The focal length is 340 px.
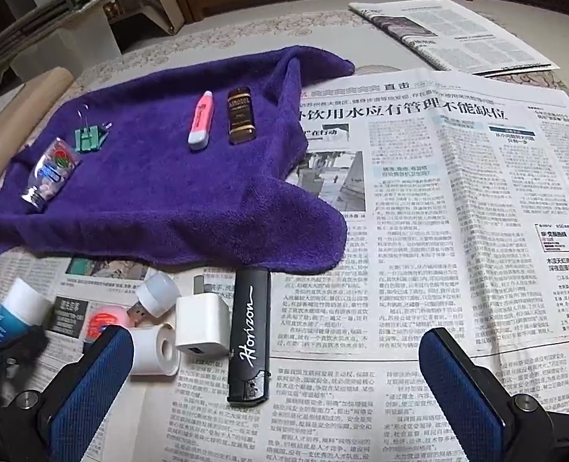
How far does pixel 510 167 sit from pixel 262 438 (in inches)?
9.73

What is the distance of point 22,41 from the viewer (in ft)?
3.162

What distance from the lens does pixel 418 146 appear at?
0.781ft

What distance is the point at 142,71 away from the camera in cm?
44.1

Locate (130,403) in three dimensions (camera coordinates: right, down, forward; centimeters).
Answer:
(-9.1, 10.3, 16.6)

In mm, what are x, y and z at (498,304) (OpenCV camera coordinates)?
(120, 41, 158)

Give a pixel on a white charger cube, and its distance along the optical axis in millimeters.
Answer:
(202, 327), 162 millimeters

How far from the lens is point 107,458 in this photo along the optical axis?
0.146m

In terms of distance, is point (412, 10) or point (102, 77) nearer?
point (412, 10)

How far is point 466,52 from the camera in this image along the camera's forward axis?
310mm

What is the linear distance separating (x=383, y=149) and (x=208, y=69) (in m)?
0.201

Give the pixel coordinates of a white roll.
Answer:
(155,352)

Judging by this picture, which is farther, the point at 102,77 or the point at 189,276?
the point at 102,77

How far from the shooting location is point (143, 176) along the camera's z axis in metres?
0.274

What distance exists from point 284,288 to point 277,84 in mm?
193

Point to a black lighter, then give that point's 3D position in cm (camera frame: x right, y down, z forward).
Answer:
(249, 335), at (-1.8, 5.5, 17.0)

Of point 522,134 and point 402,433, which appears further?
point 522,134

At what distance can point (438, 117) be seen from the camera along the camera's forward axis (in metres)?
0.245

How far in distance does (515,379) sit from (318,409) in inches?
4.18

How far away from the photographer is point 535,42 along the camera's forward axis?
3.645 feet
